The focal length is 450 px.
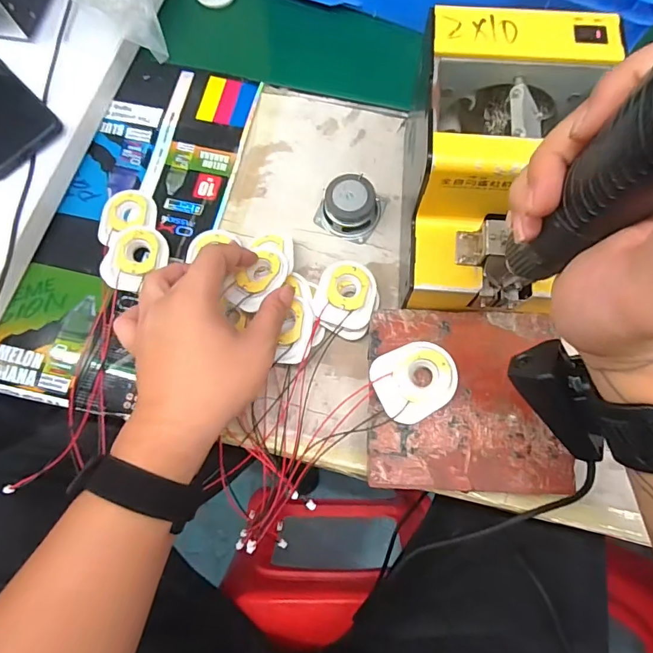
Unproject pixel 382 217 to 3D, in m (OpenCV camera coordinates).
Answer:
(0.053, -0.103, 0.413)

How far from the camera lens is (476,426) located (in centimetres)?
31.9

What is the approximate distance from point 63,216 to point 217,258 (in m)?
0.21

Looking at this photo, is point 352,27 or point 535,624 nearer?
point 535,624

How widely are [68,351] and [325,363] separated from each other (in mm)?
217

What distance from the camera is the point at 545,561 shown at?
1.272 ft

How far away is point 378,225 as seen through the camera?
0.41 meters

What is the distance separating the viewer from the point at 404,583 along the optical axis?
0.40m

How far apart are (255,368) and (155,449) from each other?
0.08 metres

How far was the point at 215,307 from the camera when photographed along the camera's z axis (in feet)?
1.00

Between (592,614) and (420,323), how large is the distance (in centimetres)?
30.2

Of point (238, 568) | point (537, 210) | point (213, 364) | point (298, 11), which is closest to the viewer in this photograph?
point (537, 210)

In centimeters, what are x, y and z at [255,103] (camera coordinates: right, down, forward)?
(-7.0, -22.4, 44.1)

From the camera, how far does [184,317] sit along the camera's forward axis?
29.4 cm

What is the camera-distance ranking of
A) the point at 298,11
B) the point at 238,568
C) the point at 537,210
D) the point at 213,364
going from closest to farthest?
the point at 537,210
the point at 213,364
the point at 298,11
the point at 238,568

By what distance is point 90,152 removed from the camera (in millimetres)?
442

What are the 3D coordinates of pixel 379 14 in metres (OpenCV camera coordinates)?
(0.059, -0.345, 0.478)

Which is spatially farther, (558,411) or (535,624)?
(535,624)

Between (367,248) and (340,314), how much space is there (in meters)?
0.08

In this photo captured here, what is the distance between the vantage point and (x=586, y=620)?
0.38 meters

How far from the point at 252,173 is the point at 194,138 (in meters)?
0.07

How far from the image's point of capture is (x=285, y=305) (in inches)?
13.93

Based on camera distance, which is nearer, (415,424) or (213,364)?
(213,364)
